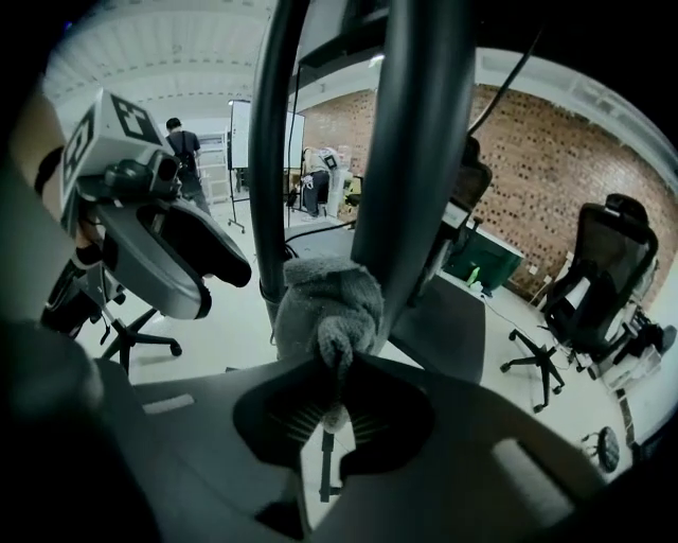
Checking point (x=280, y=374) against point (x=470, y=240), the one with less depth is point (x=280, y=374).
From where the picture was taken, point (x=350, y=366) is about 8.9 centimeters away.
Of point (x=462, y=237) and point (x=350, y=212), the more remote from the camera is point (x=350, y=212).
